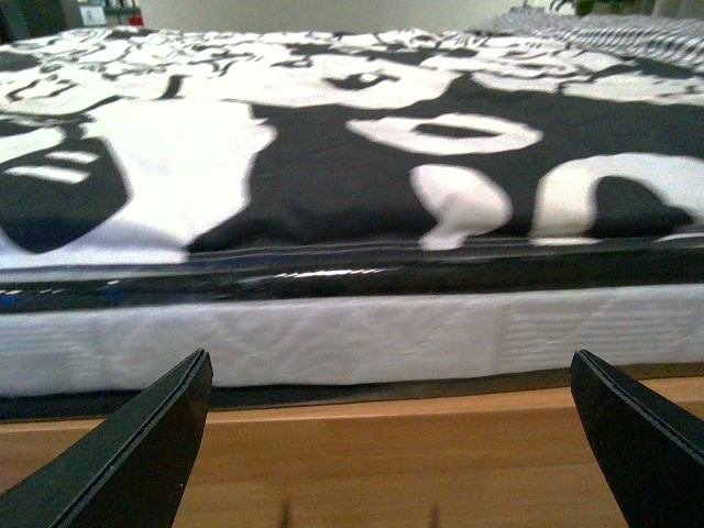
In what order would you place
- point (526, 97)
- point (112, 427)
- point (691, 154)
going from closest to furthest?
1. point (112, 427)
2. point (691, 154)
3. point (526, 97)

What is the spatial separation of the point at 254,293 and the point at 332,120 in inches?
6.27

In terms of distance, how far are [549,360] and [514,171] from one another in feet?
0.319

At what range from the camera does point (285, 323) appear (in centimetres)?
19.6

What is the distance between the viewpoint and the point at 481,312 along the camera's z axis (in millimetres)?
201

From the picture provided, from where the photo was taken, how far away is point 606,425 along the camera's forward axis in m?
0.087

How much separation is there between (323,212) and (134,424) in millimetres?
141

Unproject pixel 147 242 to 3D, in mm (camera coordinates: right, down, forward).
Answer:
(-94, -12, 200)

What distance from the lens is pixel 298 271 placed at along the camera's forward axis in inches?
7.46

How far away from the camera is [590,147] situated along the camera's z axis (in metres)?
0.251

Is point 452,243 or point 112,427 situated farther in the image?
point 452,243

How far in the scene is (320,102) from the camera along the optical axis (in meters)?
0.346

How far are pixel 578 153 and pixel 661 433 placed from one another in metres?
0.209

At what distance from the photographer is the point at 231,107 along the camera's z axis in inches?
12.91

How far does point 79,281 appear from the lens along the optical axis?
182 mm

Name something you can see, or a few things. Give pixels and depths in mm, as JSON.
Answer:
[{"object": "wooden frame rail", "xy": [385, 462], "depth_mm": 216}]

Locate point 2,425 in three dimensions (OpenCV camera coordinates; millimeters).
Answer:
(-162, 73, 201)

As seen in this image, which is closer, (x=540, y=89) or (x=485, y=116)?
(x=485, y=116)
